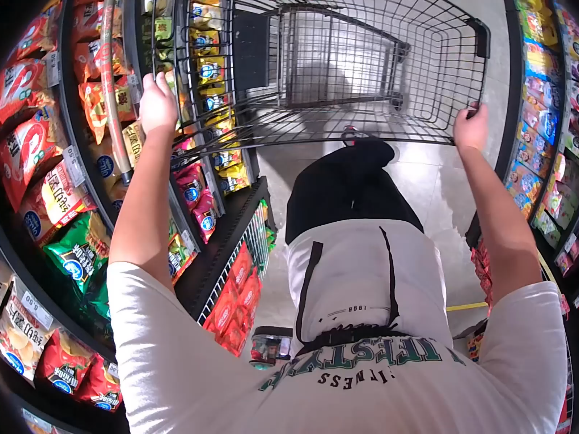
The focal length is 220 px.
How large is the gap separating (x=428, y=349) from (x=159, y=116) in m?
0.526

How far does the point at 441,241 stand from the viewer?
50.25 inches

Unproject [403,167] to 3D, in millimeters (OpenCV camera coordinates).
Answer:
(619, -278, 1082)

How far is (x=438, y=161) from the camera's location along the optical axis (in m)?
1.036

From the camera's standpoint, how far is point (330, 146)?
1131mm

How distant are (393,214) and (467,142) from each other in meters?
0.285

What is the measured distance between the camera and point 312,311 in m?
0.371

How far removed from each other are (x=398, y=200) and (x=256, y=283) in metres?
0.753

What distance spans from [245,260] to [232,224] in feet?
0.561

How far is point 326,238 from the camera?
1.653ft

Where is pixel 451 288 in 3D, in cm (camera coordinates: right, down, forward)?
(137.5, 59.8, 145.4)

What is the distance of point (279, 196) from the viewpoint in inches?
55.15

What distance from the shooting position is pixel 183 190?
72.5cm

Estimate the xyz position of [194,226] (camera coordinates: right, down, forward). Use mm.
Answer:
(-361, 34, 786)

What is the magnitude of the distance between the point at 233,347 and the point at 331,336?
642 mm

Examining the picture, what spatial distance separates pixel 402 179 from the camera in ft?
3.639

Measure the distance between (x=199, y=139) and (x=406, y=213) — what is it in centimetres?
75.6

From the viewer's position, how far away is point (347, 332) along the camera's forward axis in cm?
30.8
